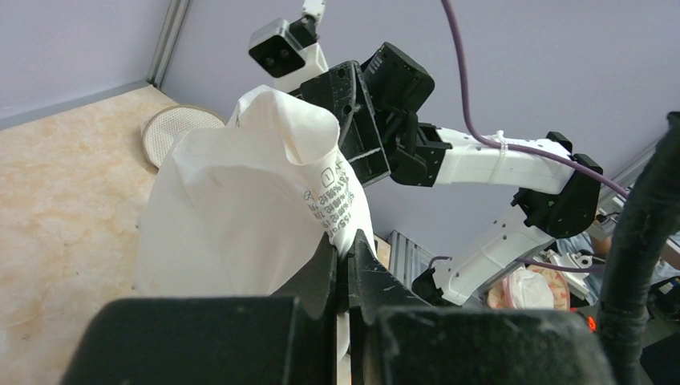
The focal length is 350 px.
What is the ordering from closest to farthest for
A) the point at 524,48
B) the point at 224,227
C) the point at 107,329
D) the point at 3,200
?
the point at 107,329 < the point at 224,227 < the point at 3,200 < the point at 524,48

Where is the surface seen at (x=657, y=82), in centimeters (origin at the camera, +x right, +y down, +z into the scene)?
(59.7, -21.1, 65.7)

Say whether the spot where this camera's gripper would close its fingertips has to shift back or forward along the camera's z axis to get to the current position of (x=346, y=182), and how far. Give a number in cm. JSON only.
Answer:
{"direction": "back", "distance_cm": 1.8}

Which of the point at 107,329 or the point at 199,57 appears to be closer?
the point at 107,329

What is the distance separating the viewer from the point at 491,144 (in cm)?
43.4

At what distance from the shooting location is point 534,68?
2.253ft

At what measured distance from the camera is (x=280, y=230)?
5.90 inches

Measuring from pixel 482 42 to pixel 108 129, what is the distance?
2.419 feet

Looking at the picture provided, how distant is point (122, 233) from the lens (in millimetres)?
512

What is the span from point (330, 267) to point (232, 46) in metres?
0.84

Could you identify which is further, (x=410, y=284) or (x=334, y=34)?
(x=410, y=284)

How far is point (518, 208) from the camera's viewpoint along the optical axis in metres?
0.52

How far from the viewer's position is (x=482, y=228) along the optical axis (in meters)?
0.92

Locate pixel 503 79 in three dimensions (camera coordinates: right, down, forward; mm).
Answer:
(324, -232, 708)

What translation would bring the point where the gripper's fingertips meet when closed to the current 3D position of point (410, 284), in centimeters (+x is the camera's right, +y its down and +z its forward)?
(15.4, 20.0, 67.9)

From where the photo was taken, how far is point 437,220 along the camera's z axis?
3.056 ft

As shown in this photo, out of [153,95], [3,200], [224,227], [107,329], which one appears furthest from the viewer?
[153,95]

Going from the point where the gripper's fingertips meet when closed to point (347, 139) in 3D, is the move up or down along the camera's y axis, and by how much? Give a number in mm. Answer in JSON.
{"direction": "up", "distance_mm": 63}

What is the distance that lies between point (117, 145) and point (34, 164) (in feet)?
0.43

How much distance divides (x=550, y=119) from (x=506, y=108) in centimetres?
9.5

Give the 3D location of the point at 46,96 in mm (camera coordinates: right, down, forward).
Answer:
(-521, -167, 598)

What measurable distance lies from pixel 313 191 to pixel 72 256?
482mm

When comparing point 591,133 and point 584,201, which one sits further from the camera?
point 591,133

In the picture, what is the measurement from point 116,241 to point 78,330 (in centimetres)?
13.6

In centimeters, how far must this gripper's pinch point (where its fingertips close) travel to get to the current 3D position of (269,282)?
4.1

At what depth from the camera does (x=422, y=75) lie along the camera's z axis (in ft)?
1.17

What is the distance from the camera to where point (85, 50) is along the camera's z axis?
2.018 feet
